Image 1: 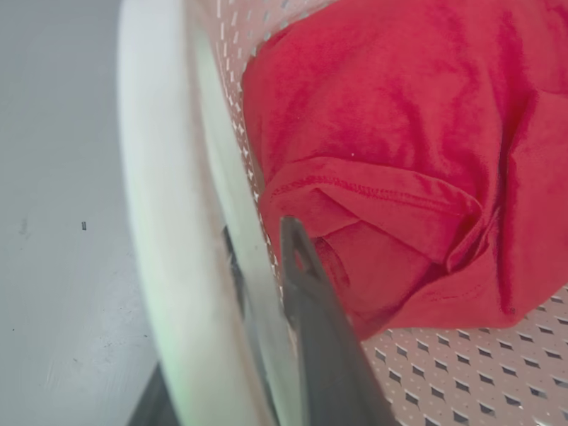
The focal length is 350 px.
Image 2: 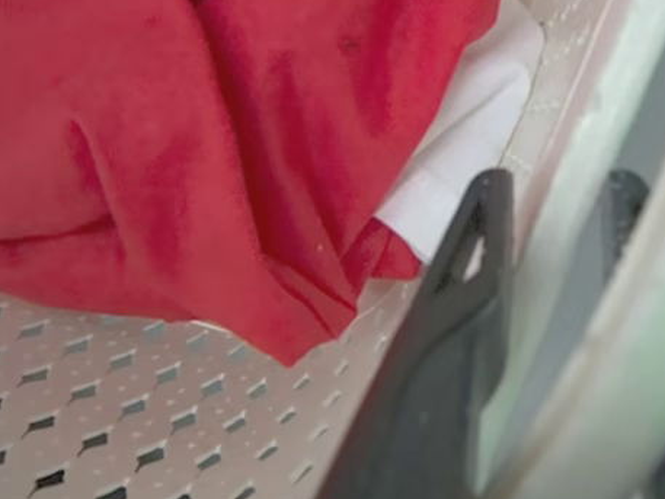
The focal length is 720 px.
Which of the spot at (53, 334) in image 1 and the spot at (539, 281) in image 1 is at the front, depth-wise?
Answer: spot at (539, 281) in image 1
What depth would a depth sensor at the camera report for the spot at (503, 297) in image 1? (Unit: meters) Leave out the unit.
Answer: 0.21
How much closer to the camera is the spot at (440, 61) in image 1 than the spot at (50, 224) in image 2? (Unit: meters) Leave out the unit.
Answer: 0.05
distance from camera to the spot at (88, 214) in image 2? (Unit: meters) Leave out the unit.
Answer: 0.24
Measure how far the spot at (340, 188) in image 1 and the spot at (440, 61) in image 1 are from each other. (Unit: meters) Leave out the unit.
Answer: 0.09
